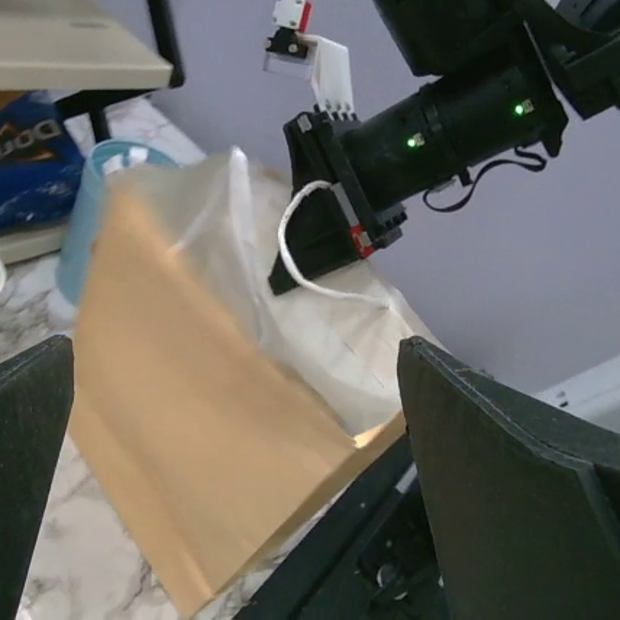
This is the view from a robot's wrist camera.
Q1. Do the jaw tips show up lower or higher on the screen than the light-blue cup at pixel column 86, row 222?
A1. lower

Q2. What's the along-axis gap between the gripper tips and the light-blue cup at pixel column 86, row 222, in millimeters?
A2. 309 millimeters

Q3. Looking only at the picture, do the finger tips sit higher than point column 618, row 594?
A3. yes

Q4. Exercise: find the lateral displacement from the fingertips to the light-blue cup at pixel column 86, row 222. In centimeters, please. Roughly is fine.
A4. left by 16 centimeters

